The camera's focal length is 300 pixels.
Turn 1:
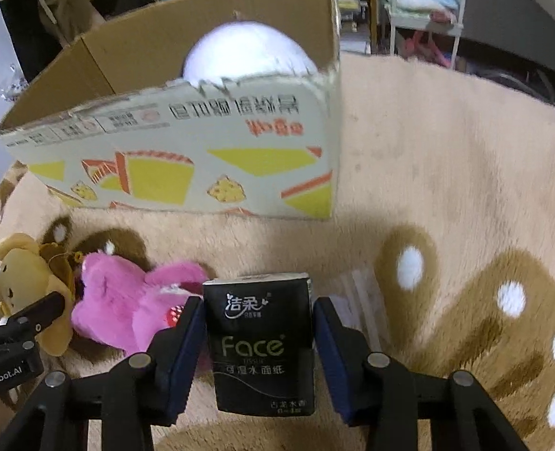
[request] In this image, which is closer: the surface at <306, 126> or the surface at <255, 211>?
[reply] the surface at <306, 126>
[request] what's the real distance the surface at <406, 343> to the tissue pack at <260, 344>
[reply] 9.2 cm
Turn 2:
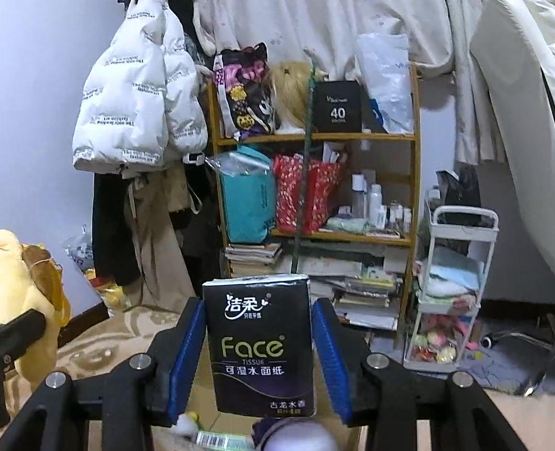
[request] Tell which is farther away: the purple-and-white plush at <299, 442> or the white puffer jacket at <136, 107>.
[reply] the white puffer jacket
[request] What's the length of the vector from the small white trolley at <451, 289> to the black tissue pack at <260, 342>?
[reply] 79.5 cm
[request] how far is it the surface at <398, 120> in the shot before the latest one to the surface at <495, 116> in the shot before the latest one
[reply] 11.5 cm
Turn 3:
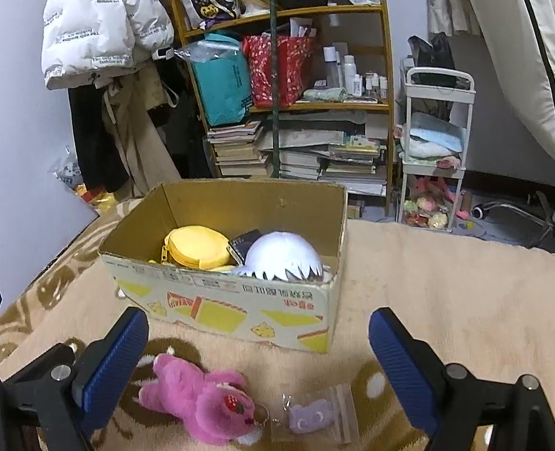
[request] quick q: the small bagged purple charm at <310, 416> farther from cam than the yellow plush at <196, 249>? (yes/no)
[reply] no
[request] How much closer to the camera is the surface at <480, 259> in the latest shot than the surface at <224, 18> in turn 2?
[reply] 68.7 cm
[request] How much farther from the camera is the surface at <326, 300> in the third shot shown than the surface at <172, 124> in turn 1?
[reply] 9.3 cm
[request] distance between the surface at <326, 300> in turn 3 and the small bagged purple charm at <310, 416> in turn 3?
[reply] 11.2 cm
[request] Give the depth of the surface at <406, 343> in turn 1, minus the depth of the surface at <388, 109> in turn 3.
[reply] -68.9 cm
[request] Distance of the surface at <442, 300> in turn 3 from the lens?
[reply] 30.0 cm
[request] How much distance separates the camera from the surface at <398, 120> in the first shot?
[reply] 22.7 cm
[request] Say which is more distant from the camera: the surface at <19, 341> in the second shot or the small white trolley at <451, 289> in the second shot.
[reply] the small white trolley at <451, 289> in the second shot
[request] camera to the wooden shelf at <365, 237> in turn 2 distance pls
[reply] 92.0 cm
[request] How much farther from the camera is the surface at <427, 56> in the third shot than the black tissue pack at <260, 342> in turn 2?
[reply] 48.3 cm
